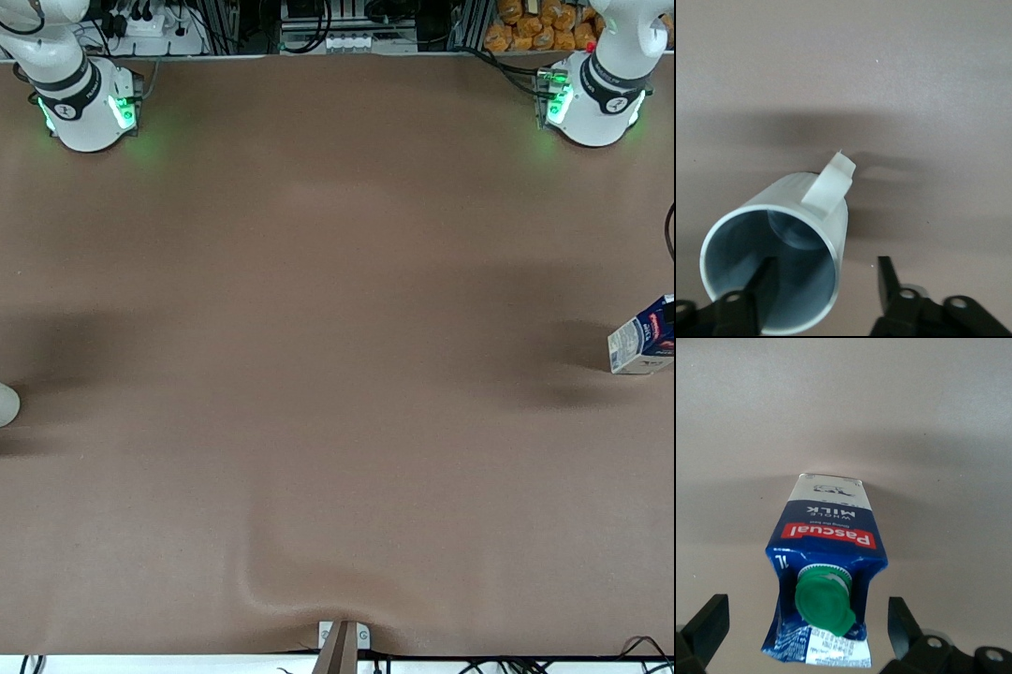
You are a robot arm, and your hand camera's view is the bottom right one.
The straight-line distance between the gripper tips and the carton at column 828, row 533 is 4.9 cm.
